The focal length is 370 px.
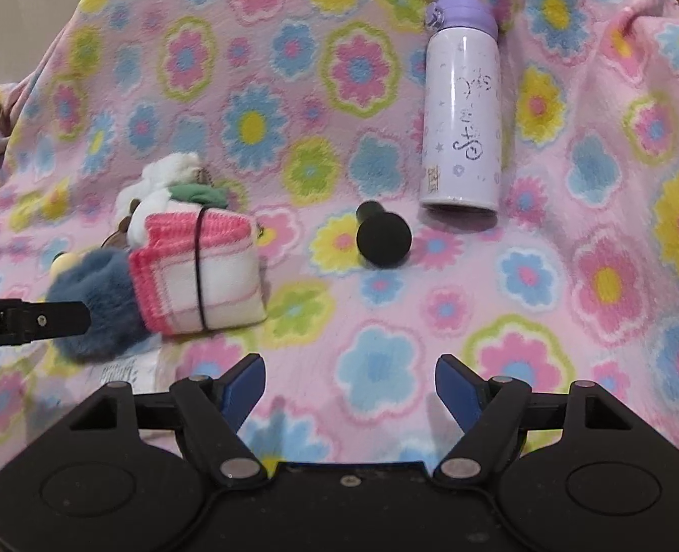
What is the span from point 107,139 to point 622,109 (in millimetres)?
456

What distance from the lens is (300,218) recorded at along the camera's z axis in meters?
0.310

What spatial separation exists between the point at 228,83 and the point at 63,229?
0.246m

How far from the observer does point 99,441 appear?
0.057 meters

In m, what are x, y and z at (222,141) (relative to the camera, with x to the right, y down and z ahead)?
(-0.108, -0.122, 0.317)

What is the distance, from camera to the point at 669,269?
5.45 inches

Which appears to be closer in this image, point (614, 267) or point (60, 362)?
point (614, 267)

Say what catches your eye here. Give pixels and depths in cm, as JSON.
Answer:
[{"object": "black puff", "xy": [383, 236], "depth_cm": 25.3}, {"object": "cloth", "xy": [203, 273], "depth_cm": 21.1}, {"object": "scrunchie", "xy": [96, 304], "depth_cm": 20.4}]

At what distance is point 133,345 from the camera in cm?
23.1

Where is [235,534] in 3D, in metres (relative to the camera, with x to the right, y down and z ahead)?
(-0.015, 0.036, 0.042)

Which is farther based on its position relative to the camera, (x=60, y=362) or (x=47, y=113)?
(x=47, y=113)

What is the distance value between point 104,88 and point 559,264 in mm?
460

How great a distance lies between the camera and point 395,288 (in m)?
0.243

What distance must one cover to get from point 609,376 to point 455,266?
12.6cm

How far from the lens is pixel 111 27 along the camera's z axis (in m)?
0.275

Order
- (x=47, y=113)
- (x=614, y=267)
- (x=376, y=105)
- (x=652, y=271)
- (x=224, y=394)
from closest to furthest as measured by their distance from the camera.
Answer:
(x=224, y=394) < (x=652, y=271) < (x=614, y=267) < (x=376, y=105) < (x=47, y=113)

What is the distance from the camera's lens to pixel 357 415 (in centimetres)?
18.1

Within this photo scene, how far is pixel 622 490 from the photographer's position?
0.041 meters
